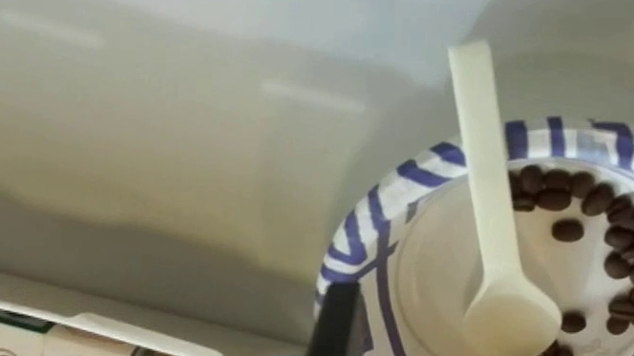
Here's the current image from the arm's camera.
farther object (the surface at (13, 143) | the surface at (353, 316)) ... the surface at (13, 143)
3D dist the surface at (267, 60) to the surface at (476, 121) ... 80 millimeters
the surface at (219, 292) observed depth ... 276 millimeters
Distance (the surface at (219, 292), the surface at (353, 316)) ... 146 millimeters
the surface at (476, 121) depth ... 178 millimeters
estimated depth of the surface at (143, 315) ... 264 millimeters
viewer distance to the surface at (267, 60) ... 230 millimeters
